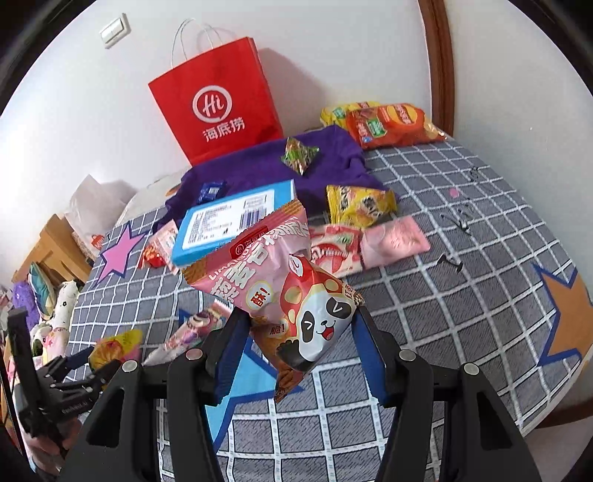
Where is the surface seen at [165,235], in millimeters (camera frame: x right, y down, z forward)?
(-208, -26, 304)

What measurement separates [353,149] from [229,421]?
38.5 cm

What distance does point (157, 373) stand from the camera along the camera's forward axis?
63 mm

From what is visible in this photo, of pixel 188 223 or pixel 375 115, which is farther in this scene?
pixel 375 115

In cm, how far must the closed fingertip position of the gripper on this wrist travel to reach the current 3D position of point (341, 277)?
10.8

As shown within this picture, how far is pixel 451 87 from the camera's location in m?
0.40

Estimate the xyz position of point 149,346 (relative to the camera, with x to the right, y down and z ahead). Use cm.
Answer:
(-18.9, 11.7, 22.0)

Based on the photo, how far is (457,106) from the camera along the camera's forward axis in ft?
1.40

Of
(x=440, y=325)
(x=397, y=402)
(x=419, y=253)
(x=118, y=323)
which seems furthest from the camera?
(x=118, y=323)

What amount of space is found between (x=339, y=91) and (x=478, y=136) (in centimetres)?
38.8

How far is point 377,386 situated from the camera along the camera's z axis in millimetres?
68

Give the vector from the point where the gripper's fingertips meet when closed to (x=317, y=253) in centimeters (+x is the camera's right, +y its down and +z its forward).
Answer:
(1.6, -3.6, 10.7)

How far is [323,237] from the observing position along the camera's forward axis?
24.4cm

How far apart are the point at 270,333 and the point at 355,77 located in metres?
0.61

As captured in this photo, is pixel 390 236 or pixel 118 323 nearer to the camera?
pixel 390 236

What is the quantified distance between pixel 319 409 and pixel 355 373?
0.141 ft

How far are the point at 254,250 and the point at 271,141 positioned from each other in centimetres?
39.6

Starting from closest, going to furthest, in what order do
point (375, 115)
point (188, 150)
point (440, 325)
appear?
point (440, 325) < point (375, 115) < point (188, 150)

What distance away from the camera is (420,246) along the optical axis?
0.704 ft

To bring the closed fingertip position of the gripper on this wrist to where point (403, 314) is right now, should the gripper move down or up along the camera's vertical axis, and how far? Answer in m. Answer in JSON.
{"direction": "down", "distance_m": 0.020}

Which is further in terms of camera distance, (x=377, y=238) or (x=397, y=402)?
(x=377, y=238)

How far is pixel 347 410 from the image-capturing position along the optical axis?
150mm

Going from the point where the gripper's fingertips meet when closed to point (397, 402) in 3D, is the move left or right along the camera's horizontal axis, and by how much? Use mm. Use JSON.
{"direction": "right", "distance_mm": 31}

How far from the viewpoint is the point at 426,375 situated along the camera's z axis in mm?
61

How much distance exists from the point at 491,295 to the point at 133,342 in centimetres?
41.1

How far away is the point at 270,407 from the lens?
16.2 centimetres

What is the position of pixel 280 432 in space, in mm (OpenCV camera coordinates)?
(-18, 150, 147)
